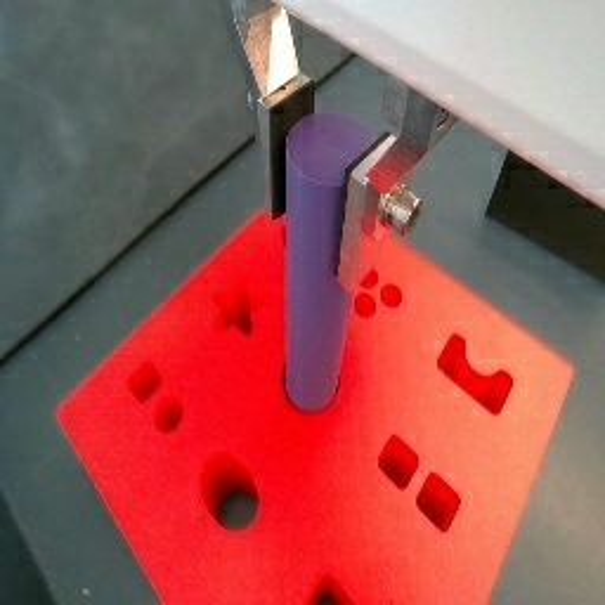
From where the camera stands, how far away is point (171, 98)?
0.376 m

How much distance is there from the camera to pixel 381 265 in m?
0.270

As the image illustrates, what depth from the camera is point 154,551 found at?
186 mm

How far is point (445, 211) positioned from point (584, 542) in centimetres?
23.1

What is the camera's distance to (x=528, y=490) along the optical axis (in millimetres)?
193

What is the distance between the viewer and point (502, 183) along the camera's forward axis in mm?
338

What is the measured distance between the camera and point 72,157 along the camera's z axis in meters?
0.327

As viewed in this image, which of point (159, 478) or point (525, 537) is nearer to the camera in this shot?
point (159, 478)

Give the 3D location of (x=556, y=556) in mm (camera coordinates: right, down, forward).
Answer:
(159, 115, 223)

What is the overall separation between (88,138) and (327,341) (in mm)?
286

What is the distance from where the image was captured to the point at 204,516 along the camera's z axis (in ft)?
0.633

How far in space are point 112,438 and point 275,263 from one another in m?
0.137

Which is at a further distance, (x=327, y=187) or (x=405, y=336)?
(x=405, y=336)

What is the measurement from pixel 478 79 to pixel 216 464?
0.196 meters

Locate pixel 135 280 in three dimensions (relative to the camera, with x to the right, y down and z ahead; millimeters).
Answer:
(-146, -17, 338)

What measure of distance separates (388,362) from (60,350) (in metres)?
0.264

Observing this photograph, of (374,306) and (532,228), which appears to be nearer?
(374,306)

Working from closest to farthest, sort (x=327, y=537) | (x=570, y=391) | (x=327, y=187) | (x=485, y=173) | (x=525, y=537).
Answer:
(x=327, y=187), (x=327, y=537), (x=525, y=537), (x=570, y=391), (x=485, y=173)

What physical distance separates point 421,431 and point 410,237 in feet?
0.587

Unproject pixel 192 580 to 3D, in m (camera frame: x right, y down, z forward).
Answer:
(-0.050, 0.101, 0.179)

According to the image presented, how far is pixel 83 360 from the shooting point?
0.300m

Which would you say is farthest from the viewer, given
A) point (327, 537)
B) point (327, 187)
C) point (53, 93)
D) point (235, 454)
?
point (53, 93)

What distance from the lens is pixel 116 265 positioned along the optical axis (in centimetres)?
34.8
